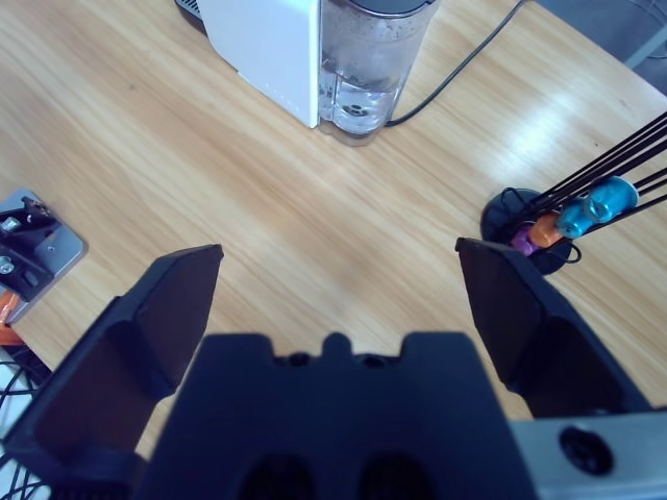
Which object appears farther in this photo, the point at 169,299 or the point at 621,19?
the point at 621,19

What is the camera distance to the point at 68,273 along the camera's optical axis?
12.61 inches

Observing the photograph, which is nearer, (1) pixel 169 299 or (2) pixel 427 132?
(1) pixel 169 299

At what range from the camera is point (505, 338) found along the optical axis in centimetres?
8.9

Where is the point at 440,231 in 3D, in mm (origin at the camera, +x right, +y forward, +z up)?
(117, 368, 38)

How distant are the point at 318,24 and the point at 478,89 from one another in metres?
0.27

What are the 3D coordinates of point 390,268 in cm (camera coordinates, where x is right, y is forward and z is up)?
(5.6, 35.2, -0.5)

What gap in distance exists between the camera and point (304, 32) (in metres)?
0.26

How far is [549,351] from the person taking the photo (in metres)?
0.07

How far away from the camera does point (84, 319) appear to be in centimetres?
31.1

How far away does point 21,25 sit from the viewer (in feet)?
1.27

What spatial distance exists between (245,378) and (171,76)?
0.47m

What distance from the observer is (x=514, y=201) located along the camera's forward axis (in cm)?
37.3

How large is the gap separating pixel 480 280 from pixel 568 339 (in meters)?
0.04

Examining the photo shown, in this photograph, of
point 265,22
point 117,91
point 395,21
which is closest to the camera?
point 395,21

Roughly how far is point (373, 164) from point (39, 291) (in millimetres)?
383

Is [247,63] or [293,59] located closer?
[293,59]

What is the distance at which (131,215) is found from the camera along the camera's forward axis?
34.1cm

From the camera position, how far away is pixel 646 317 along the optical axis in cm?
36.2

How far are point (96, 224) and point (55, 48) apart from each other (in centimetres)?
26.6

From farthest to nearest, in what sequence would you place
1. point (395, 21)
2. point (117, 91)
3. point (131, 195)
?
point (117, 91) > point (131, 195) > point (395, 21)

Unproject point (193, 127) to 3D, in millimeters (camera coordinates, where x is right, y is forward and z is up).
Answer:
(-179, 373, 164)

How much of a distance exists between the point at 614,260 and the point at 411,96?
0.33 metres
